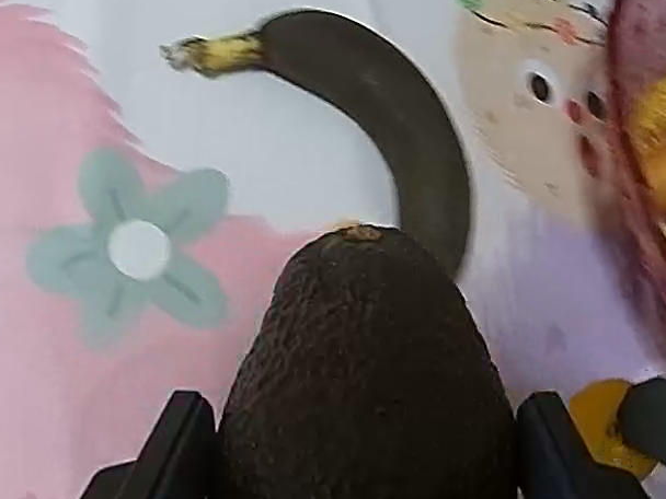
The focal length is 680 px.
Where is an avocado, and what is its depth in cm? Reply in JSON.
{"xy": [362, 496], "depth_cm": 9.2}
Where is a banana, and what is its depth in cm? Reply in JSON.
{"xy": [319, 50], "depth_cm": 26.3}
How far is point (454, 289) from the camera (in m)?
0.126
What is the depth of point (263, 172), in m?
0.258
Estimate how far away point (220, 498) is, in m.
0.102
